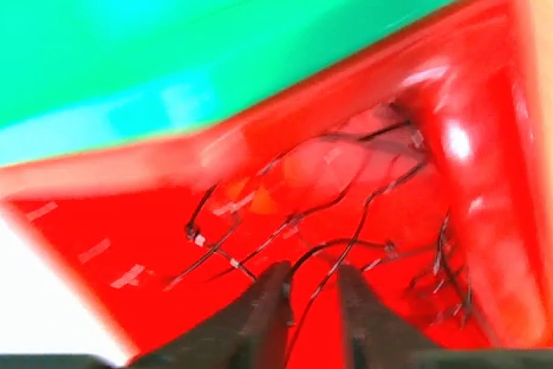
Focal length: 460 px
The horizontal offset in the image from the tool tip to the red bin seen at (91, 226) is 4 in to the left.
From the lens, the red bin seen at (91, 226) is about 7 in away.
